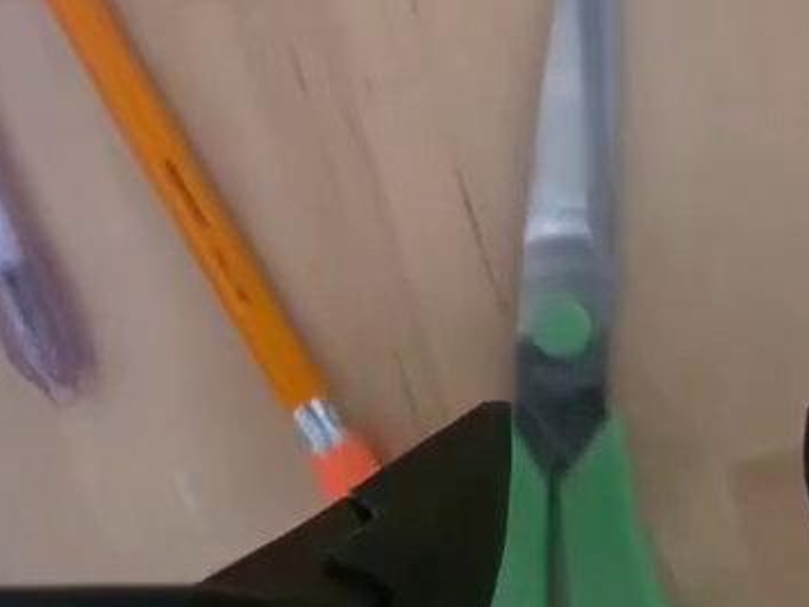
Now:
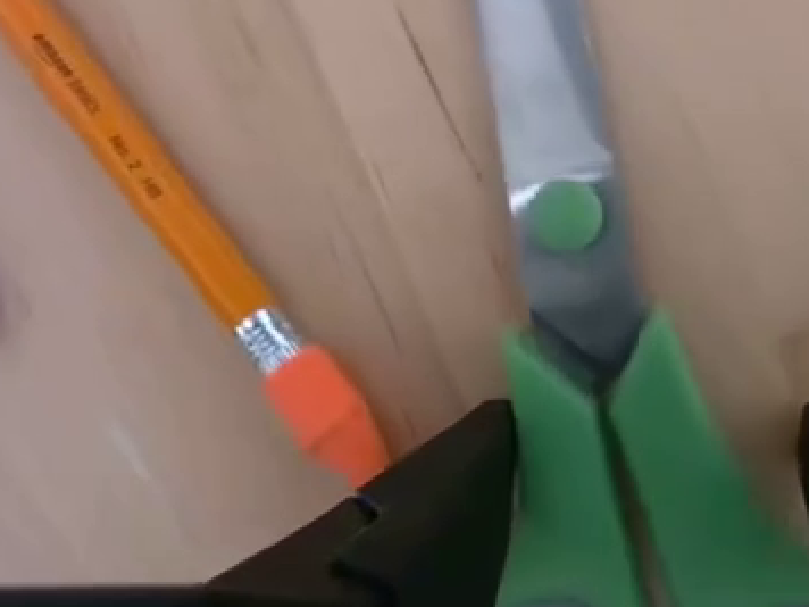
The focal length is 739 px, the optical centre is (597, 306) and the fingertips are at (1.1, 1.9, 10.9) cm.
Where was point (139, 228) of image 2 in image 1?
[224, 320]
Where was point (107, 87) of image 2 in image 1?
[217, 209]
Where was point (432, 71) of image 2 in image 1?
[477, 221]
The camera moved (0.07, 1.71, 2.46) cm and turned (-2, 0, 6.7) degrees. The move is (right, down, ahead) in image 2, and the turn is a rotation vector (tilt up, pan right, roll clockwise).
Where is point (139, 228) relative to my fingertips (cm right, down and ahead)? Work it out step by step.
Same point in image 1: (224, 320)
Lens distortion: small
Corrected for the turn = (224, 320) rotated by (2, 0, -6.7) degrees = (227, 338)
Parallax in y = 338 − 228 = 110 px
Pixels from centre = 338 − 306 = 32 px
Depth = (focal length × move down − pixels from centre × move ahead) ÷ parallax = (739 × 1.71 − 32 × 2.46) ÷ 110 = (1263.69 − 78.72) ÷ 110 = 1184.97 ÷ 110 = 10.8 cm
Right of the camera = (x − centre x) × depth ÷ focal length = (139 − 597) × 10.8 ÷ 739 = -6.7 cm
Down from the camera = (y − centre y) × depth ÷ focal length = (228 − 306) × 10.8 ÷ 739 = -1.1 cm
Offset = (right, down, depth) − fingertips = (-6.7, -1.1, 10.8) − (1.1, 1.9, 10.9) = (-7.8, -3.0, -0.1) cm
Would closing now pinch that exact spot? no
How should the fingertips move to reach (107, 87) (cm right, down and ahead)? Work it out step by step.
Same point in image 1: (217, 209)
Lens distortion: small
Corrected for the turn = (217, 209) rotated by (2, 0, -6.7) degrees = (205, 228)
Parallax in y = 228 − 87 = 141 px
Pixels from centre = 228 − 306 = -78 px
Depth = (focal length × move down − pixels from centre × move ahead) ÷ parallax = (739 × 1.71 − (-78) × 2.46) ÷ 141 = (1263.69 − (-191.88)) ÷ 141 = 1455.57 ÷ 141 = 10.3 cm
Right of the camera = (x − centre x) × depth ÷ focal length = (107 − 597) × 10.3 ÷ 739 = -6.8 cm
Down from the camera = (y − centre y) × depth ÷ focal length = (87 − 306) × 10.3 ÷ 739 = -3.1 cm
Offset = (right, down, depth) − fingertips = (-6.8, -3.1, 10.3) − (1.1, 1.9, 10.9) = (-7.9, -5.0, -0.6) cm
Would closing now pinch that exact spot? no
